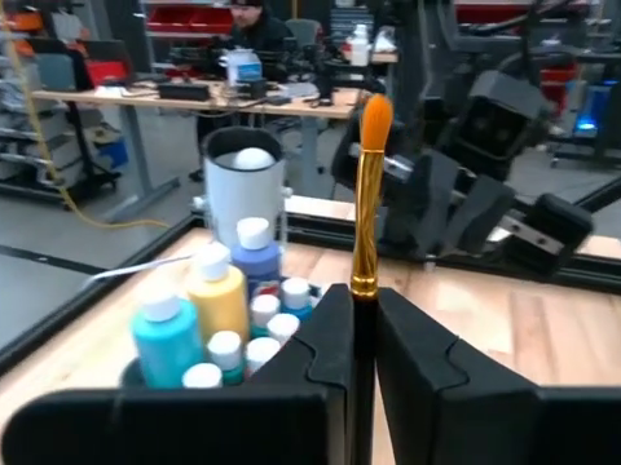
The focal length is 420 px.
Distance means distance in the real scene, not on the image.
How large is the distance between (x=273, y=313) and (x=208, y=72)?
2384 mm

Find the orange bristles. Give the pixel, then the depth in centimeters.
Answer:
(375, 119), 9.3 centimeters

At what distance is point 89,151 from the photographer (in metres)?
2.924

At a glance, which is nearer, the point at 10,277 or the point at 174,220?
the point at 10,277

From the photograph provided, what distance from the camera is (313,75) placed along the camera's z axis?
192.8 cm

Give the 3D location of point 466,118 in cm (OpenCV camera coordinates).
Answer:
(11.3, -8.3, 29.9)

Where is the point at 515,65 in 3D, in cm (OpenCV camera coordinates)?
(16.6, -13.6, 33.3)

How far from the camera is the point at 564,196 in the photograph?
9.633 feet

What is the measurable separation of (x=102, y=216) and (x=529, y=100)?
283.1 cm

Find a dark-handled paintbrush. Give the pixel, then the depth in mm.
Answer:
[364, 221], 97 mm

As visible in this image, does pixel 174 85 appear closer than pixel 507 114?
No

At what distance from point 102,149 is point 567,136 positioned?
3747mm

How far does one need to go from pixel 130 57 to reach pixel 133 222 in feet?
3.235

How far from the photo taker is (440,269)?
62.8cm

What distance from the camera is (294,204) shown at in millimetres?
817

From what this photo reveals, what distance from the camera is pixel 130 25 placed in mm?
4562

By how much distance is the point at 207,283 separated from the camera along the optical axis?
14.22 inches

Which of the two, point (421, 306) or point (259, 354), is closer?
point (259, 354)

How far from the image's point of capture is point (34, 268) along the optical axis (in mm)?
2188
